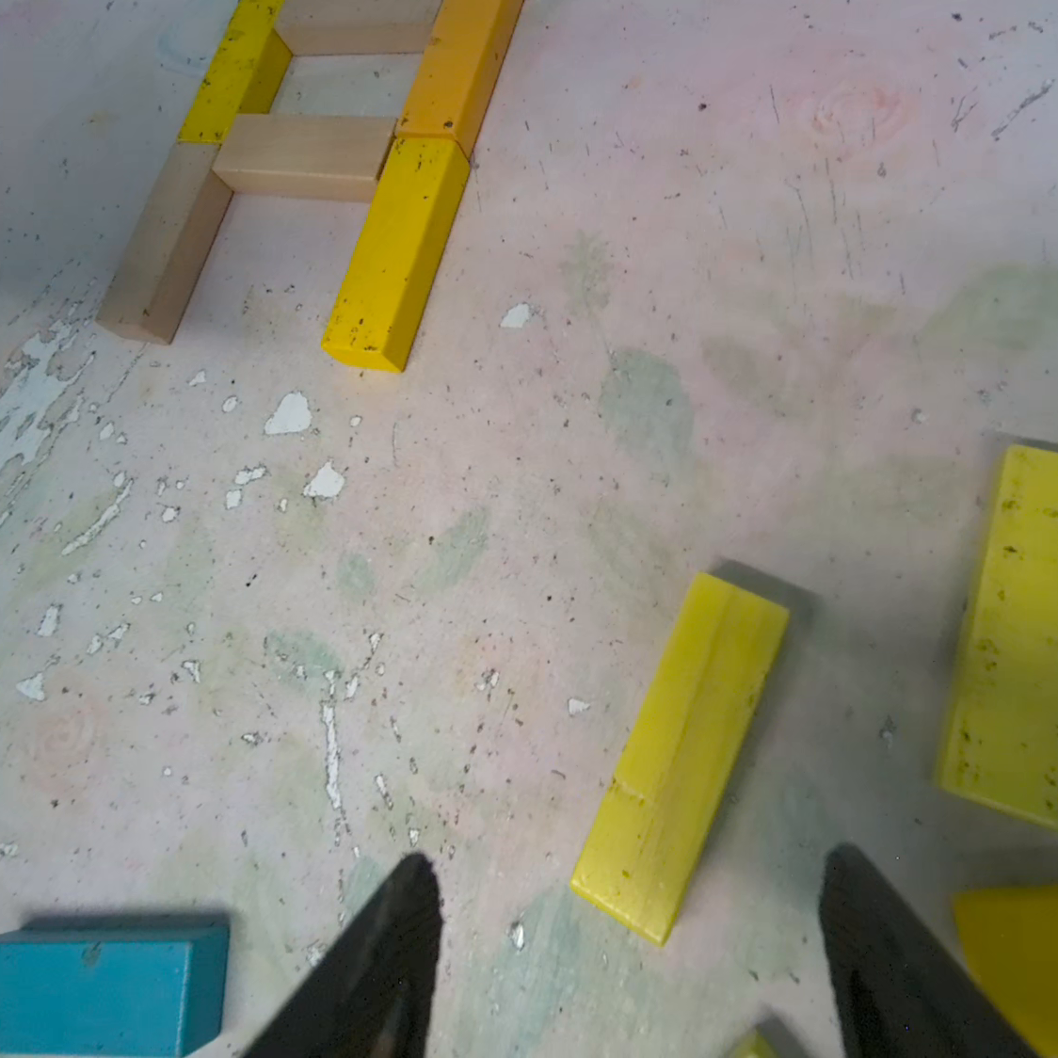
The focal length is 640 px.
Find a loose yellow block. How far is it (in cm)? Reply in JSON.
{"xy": [678, 760], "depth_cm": 17.6}
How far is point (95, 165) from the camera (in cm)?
33.7
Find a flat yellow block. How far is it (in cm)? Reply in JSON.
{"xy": [1031, 633], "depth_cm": 16.5}
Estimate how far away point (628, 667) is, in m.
0.20
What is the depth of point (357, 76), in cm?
30.7
